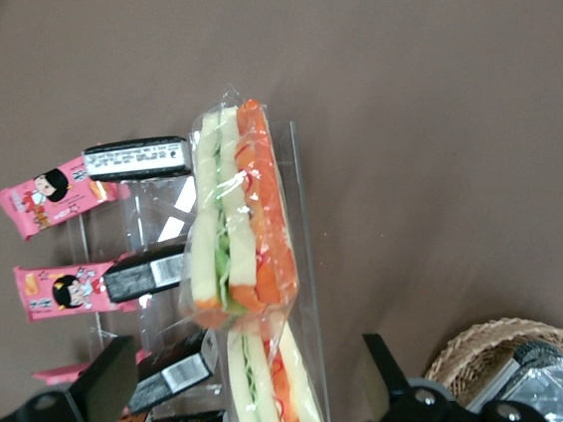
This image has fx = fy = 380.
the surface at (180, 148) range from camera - 29 centimetres
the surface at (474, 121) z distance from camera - 43 centimetres
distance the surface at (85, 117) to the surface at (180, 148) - 20 centimetres
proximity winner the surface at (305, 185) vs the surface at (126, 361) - the surface at (126, 361)
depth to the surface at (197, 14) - 41 centimetres
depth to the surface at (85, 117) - 42 centimetres
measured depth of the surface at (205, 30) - 41 centimetres
